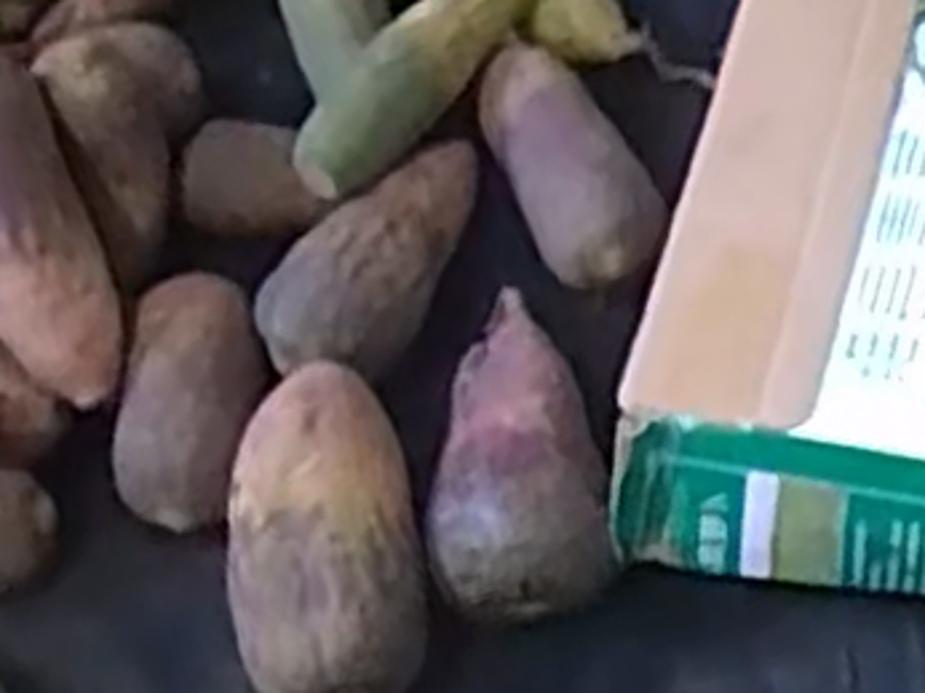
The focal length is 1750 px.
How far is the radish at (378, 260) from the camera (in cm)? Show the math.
Edge pixels: (469, 142), (285, 375)
Real size ≈ 15.4 cm
Size in the image = √((469 − 285)² + (375 − 142)²) = 297 px
Distance = focal length × real size ÷ size in the image = 1750 × 15.4 ÷ 297 = 90.7 cm
